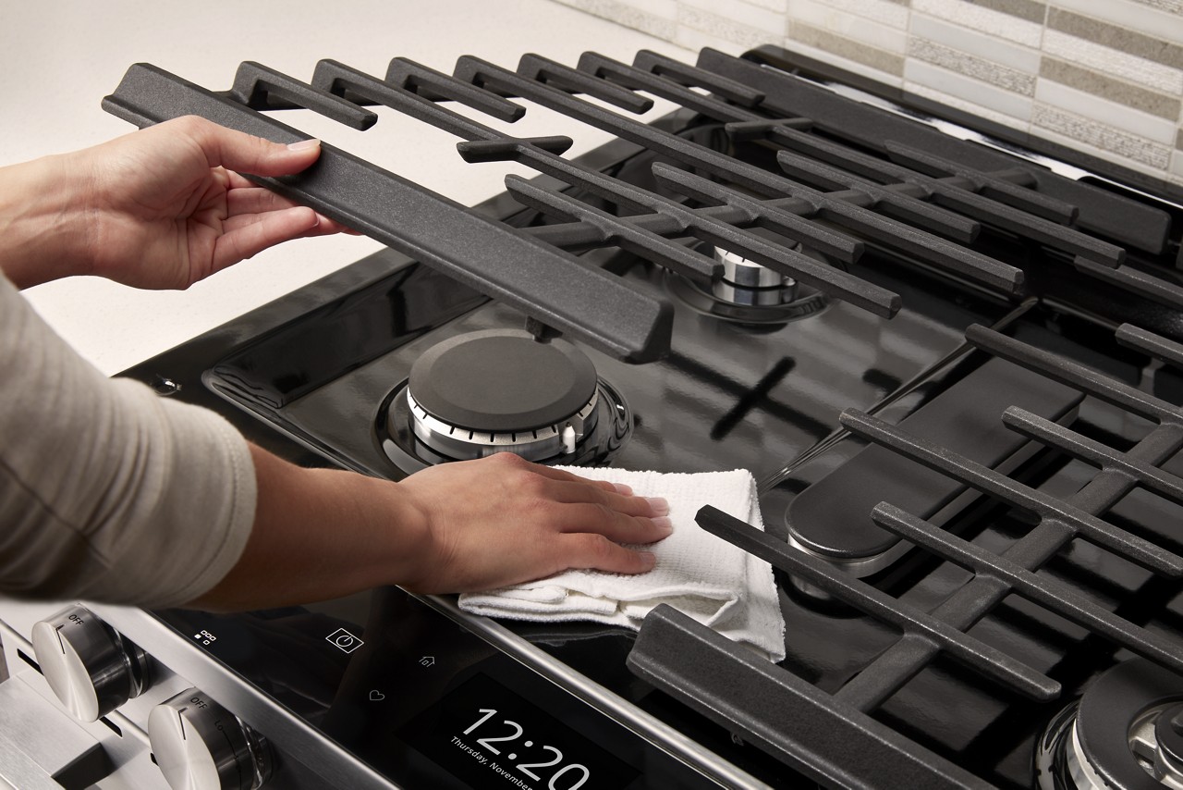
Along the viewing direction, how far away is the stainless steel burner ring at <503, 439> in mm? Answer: Roughly 1015 mm from the viewpoint.
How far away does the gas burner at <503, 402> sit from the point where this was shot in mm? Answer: That's 1021 mm.
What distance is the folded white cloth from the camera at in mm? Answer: Somewhere near 934 mm.
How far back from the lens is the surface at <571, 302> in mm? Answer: 883 mm or so.
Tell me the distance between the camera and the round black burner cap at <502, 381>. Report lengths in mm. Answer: 1034 mm from the camera.
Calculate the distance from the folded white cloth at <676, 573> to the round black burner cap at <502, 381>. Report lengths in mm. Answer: Roughly 163 mm.
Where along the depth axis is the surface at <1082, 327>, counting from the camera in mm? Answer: 1128 mm or so.
